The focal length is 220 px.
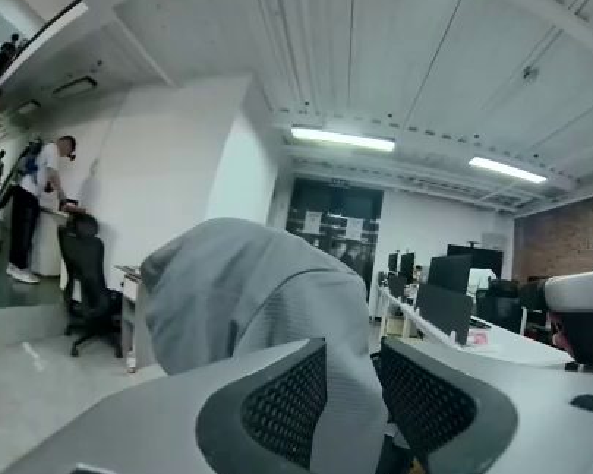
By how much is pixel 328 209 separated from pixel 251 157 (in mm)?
2369

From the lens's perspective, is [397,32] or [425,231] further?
[425,231]

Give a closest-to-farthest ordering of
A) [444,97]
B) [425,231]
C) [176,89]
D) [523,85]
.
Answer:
[523,85], [444,97], [176,89], [425,231]

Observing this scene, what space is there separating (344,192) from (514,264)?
4.18 m

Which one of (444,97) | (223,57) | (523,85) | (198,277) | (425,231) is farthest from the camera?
(425,231)

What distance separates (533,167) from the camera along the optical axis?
2061 mm

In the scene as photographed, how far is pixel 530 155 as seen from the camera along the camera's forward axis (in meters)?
1.91

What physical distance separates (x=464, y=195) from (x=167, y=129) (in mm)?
5050

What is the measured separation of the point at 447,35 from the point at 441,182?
10.257 ft

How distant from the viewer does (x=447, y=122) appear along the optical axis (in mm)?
2085

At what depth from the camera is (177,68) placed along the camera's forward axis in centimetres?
230.2

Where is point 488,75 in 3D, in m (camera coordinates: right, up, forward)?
(1.633, 1.512, 1.232)

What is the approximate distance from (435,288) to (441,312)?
0.20 meters

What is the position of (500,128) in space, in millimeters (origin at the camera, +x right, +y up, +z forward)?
(2356, 1351, 1763)

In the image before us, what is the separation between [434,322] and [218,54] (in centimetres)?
316.7

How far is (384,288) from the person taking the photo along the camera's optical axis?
10.477 ft

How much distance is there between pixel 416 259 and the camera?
13.264 ft

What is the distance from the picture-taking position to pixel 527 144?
175.5cm

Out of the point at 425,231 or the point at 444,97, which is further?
the point at 425,231

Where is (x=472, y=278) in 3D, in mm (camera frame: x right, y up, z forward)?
(2168, -561, 2201)

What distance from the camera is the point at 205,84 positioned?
2.33m

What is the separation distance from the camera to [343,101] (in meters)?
2.38

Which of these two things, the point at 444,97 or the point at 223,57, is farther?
the point at 223,57
